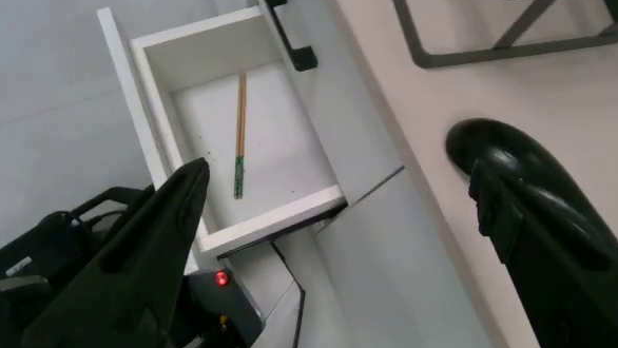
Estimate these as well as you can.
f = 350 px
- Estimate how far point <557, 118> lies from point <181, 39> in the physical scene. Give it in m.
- I'd say 0.490m.
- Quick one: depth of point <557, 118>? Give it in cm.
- I'd say 20.2cm.
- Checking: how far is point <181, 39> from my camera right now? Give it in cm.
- It's 51.4cm away.
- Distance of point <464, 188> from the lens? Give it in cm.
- I'd estimate 18.6cm.
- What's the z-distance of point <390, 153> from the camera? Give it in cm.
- Looks like 23.3cm.
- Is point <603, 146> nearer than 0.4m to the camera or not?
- yes
